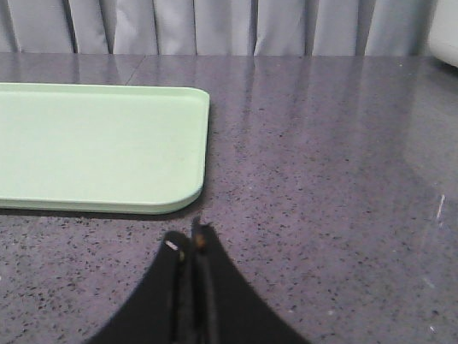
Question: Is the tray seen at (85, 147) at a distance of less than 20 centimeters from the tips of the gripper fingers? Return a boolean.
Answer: False

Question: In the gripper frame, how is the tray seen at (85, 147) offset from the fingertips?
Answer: Left: 9.4 centimeters; down: 6.6 centimeters; forward: 26.2 centimeters

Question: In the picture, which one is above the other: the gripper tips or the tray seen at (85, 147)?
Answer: The tray seen at (85, 147)

